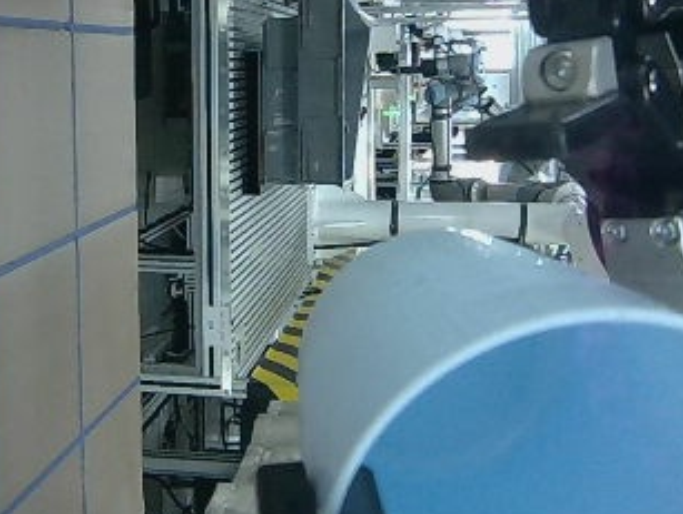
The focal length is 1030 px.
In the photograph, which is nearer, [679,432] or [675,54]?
[679,432]

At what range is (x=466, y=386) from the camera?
22.0cm

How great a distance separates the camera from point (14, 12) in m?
0.96

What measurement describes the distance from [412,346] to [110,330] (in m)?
1.19

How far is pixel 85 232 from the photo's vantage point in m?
1.19

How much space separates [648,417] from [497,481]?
0.04 metres

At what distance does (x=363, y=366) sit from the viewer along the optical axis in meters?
0.16

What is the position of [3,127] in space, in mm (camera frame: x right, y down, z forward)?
(-322, -122, 952)

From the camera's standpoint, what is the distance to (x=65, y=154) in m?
1.11

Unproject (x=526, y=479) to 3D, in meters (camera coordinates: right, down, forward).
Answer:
(0.036, 0.043, 0.211)

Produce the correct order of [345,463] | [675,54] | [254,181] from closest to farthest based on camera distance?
[345,463], [675,54], [254,181]

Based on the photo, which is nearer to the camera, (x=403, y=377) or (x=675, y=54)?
(x=403, y=377)

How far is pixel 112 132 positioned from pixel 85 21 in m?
0.16

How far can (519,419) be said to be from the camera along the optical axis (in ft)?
0.71

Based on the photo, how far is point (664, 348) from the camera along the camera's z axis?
7.11 inches

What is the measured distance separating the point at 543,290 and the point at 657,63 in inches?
4.19

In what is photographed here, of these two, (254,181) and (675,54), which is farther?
(254,181)

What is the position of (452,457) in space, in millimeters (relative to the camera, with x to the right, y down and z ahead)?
(22, 40, 218)

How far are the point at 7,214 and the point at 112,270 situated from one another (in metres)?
0.33

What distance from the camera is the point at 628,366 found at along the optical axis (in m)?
0.19

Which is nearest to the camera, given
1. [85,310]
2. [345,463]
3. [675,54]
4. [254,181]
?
[345,463]

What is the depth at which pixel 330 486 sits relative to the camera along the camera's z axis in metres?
0.15
